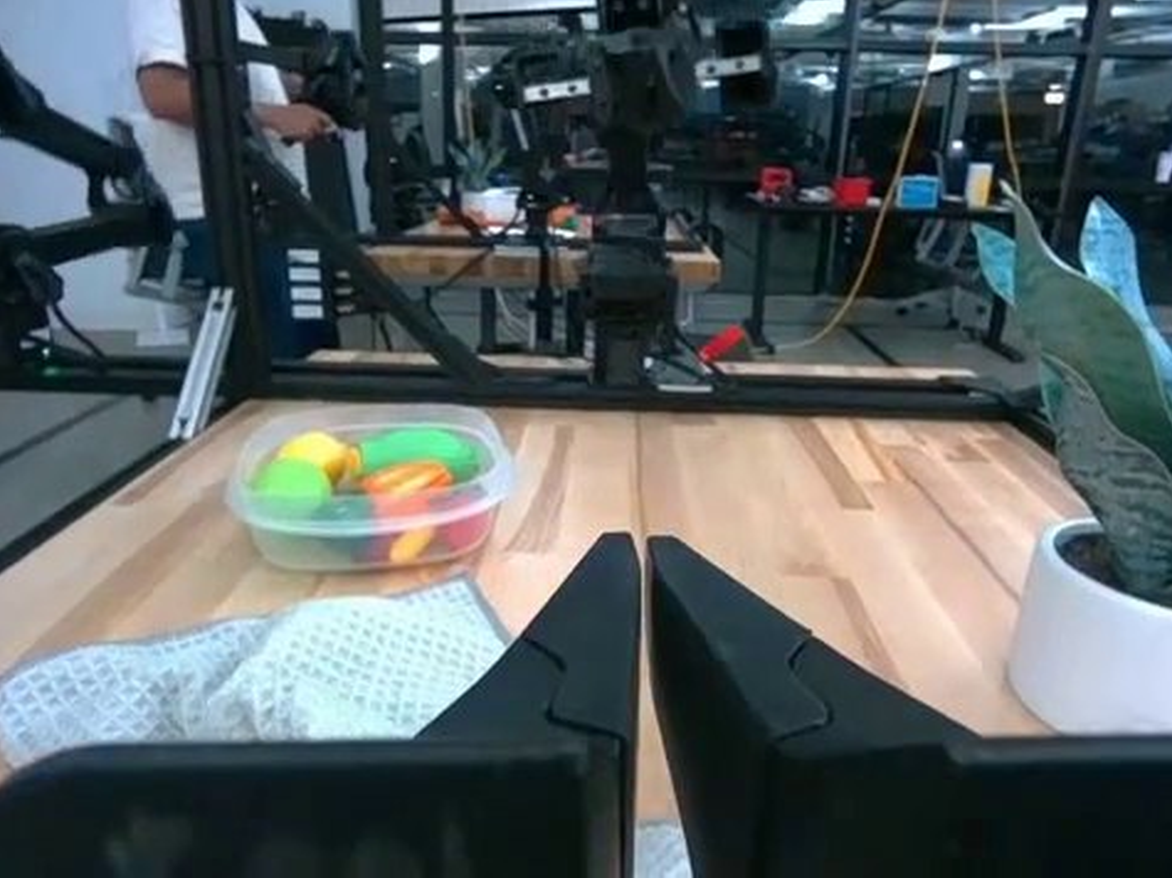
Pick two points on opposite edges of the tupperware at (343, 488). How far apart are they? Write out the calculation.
Physical span ≈ 16.0 cm
Edges: (228, 488), (509, 488)
Span in the image = 509 − 228 = 281 px
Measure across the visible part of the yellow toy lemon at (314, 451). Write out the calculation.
Physical span ≈ 4.6 cm
Edges: (289, 440), (357, 470)
Span in the image = √((357 − 289)² + (470 − 440)²) = 74 px
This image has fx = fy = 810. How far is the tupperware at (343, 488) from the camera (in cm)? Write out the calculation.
Depth = focal length × physical span / span in the image = 810 × 16.0 / 281 = 46.1 cm
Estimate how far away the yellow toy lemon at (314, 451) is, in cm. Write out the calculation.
Depth = focal length × physical span / span in the image = 810 × 4.6 / 74 = 50.4 cm
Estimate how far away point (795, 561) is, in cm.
49.5
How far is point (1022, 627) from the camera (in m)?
0.374
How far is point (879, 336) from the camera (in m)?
4.712
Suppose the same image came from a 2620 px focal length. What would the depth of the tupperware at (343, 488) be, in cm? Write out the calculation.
Depth = focal length × physical span / span in the image = 2620 × 16.0 / 281 = 149.2 cm
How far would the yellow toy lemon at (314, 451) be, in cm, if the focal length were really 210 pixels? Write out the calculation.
Depth = focal length × physical span / span in the image = 210 × 4.6 / 74 = 13.1 cm
